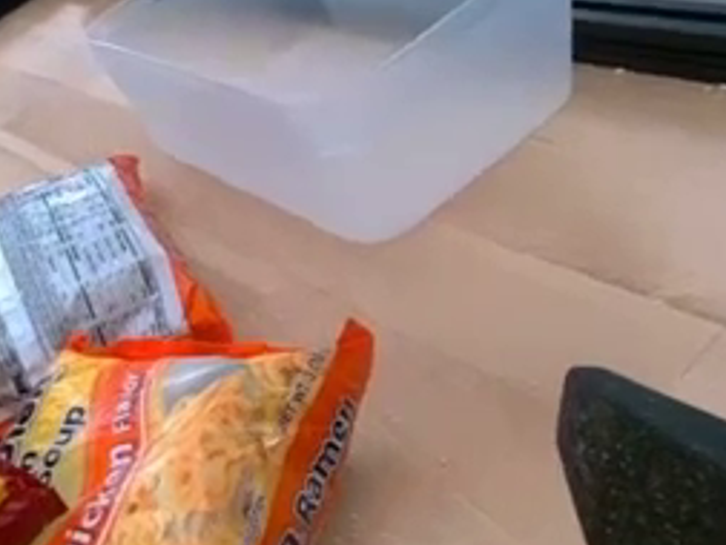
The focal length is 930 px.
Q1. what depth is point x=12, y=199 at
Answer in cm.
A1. 36.4 centimeters

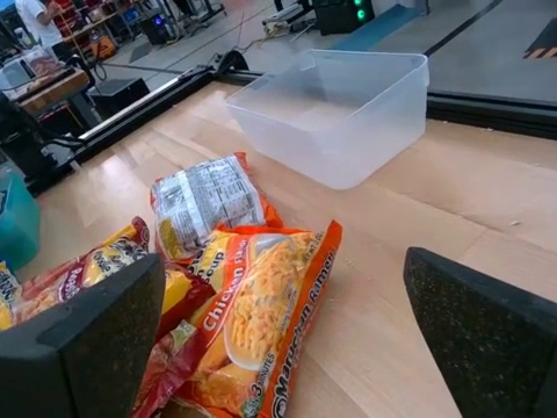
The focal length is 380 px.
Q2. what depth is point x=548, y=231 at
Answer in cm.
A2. 23.9 centimeters

